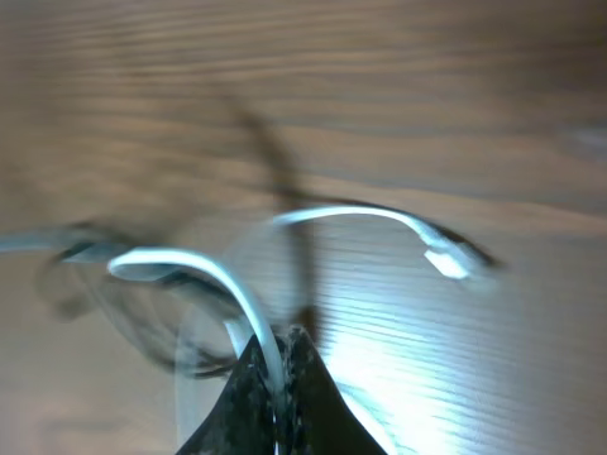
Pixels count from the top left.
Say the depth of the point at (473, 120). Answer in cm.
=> Approximately 20 cm.
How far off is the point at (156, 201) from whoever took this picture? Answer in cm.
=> Approximately 27 cm.
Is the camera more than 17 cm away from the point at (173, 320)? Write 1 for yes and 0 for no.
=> 1
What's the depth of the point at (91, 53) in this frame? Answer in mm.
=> Approximately 280 mm.
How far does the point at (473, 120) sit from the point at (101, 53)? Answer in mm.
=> Approximately 246 mm.
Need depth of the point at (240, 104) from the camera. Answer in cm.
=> Approximately 24 cm.
